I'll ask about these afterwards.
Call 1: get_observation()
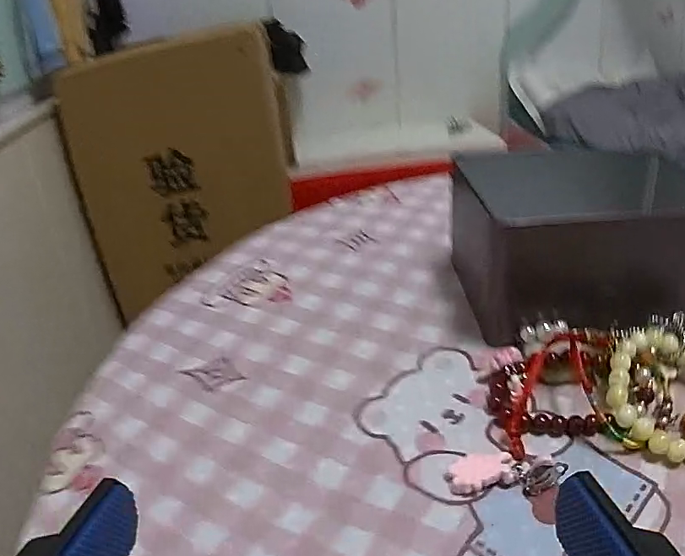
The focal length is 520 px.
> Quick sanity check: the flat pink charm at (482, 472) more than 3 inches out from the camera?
yep
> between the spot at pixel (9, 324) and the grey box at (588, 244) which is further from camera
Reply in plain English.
Comparing the spot at pixel (9, 324) with the grey box at (588, 244), the object at greater depth is the spot at pixel (9, 324).
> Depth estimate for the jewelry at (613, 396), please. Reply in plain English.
The estimated depth of the jewelry at (613, 396) from the camera is 7 inches.
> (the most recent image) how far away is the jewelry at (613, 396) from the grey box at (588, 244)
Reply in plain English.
The vector from the grey box at (588, 244) to the jewelry at (613, 396) has a length of 3 inches.
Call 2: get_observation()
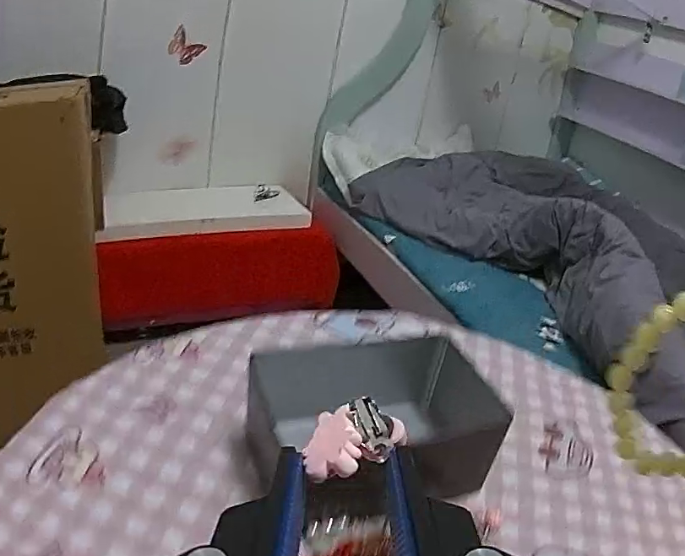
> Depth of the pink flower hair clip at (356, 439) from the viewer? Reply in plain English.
The depth at the pink flower hair clip at (356, 439) is 5 inches.
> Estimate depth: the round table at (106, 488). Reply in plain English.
Looking through the camera, the round table at (106, 488) is about 11 inches away.
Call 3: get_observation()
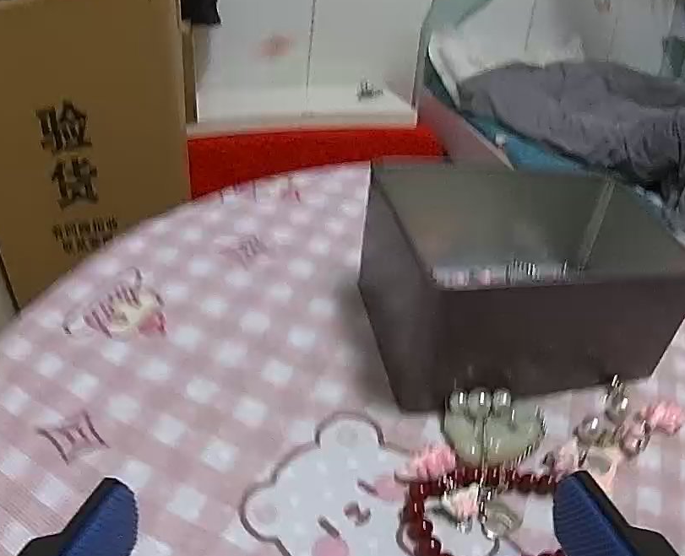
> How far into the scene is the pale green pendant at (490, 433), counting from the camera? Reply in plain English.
The distance between the lens and the pale green pendant at (490, 433) is 8 inches.
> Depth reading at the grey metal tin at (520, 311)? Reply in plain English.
From where the picture was taken, the grey metal tin at (520, 311) is about 7 inches away.
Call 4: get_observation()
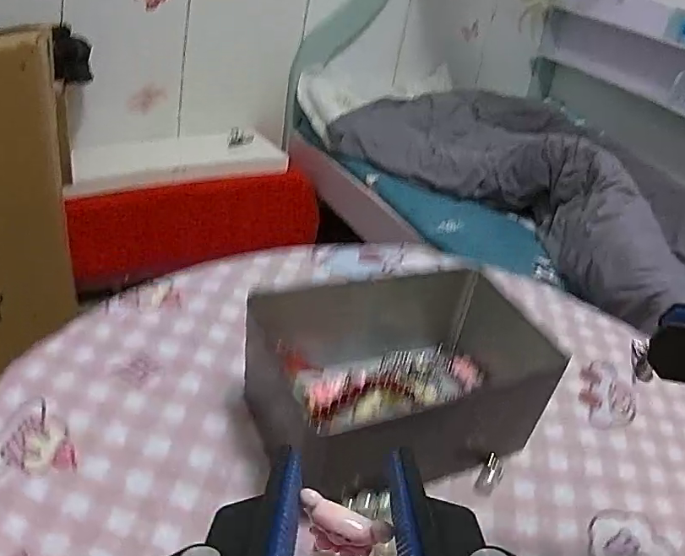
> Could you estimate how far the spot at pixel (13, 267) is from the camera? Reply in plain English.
Along the camera's viewing axis, the spot at pixel (13, 267) is 35 inches out.
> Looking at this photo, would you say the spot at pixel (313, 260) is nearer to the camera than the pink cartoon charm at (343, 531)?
nope
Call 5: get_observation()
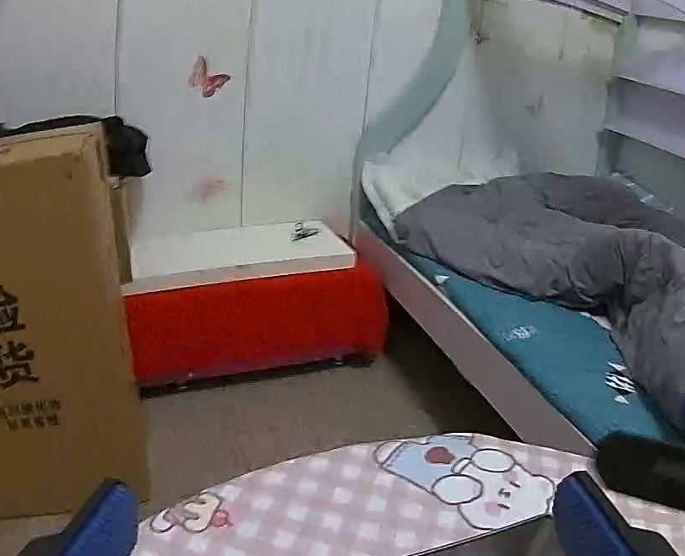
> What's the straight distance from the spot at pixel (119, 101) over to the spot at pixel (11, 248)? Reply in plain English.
The distance from the spot at pixel (119, 101) to the spot at pixel (11, 248) is 30 inches.
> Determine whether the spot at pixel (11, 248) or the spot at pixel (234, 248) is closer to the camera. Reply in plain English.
Between the spot at pixel (11, 248) and the spot at pixel (234, 248), the one closer to the camera is the spot at pixel (11, 248).
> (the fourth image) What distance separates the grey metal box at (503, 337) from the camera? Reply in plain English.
Measured from the camera, the grey metal box at (503, 337) is 11 inches away.
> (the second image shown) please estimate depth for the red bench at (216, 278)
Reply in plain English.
The red bench at (216, 278) is at a depth of 60 inches.
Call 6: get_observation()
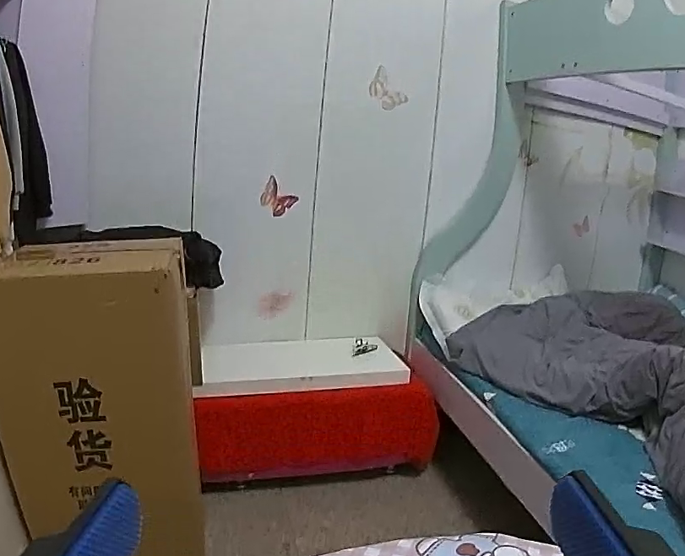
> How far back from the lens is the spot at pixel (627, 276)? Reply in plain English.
From where the picture was taken, the spot at pixel (627, 276) is about 82 inches away.
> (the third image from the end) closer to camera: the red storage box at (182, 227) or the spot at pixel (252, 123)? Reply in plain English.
Of the red storage box at (182, 227) and the spot at pixel (252, 123), the shallower in depth is the red storage box at (182, 227).
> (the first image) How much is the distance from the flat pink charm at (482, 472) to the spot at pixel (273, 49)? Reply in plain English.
The distance from the flat pink charm at (482, 472) to the spot at pixel (273, 49) is 54 inches.
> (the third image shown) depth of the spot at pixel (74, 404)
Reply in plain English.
The spot at pixel (74, 404) lies at roughly 8 inches from the camera.
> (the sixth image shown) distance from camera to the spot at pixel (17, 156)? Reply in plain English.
Looking through the camera, the spot at pixel (17, 156) is about 44 inches away.
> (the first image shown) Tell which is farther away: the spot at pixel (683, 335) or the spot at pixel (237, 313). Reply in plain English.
Of the spot at pixel (683, 335) and the spot at pixel (237, 313), the one with the larger depth is the spot at pixel (237, 313).
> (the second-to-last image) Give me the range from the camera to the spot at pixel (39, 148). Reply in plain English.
The spot at pixel (39, 148) lies at roughly 31 inches from the camera.
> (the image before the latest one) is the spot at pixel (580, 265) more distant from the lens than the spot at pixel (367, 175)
nope
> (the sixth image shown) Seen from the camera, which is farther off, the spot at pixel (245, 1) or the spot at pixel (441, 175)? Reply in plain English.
Depth comparison of the spot at pixel (245, 1) and the spot at pixel (441, 175): the farther is the spot at pixel (441, 175).
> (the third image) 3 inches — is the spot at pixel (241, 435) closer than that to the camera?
nope
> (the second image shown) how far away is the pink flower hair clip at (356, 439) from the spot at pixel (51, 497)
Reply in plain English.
Between the spot at pixel (51, 497) and the pink flower hair clip at (356, 439), the distance is 9 inches.
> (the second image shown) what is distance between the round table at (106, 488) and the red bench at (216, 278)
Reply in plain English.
The round table at (106, 488) and the red bench at (216, 278) are 50 inches apart.
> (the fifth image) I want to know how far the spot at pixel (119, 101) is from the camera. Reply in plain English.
The photo places the spot at pixel (119, 101) at a depth of 53 inches.
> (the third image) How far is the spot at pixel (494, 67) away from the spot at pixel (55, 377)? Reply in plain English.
Taking depth into account, the spot at pixel (494, 67) and the spot at pixel (55, 377) are 63 inches apart.
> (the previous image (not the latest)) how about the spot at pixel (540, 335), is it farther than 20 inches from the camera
yep
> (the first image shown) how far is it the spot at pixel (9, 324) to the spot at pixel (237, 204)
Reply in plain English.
Between the spot at pixel (9, 324) and the spot at pixel (237, 204), the distance is 21 inches.
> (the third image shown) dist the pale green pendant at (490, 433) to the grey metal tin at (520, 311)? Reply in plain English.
Measured in 3D, the distance from the pale green pendant at (490, 433) to the grey metal tin at (520, 311) is 2 inches.
